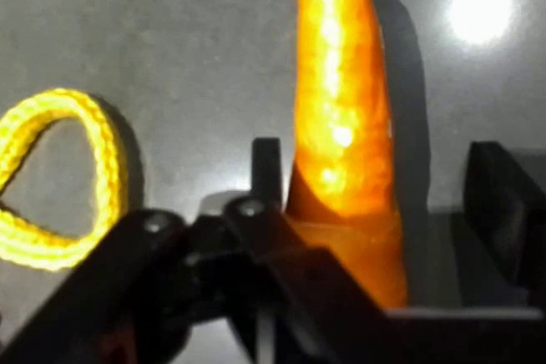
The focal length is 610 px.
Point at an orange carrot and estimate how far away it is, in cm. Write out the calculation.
Pixel: (337, 64)
Opposite edges: (294, 106), (388, 97)
Span in pixels = sqrt((388 - 294)**2 + (106 - 97)**2) = 94 px
True span ~ 2.5 cm
Distance = focal length * true span / span in pixels = 610 * 2.5 / 94 = 16.2 cm
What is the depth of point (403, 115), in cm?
20.3
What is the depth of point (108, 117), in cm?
21.6
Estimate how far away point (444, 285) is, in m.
0.190
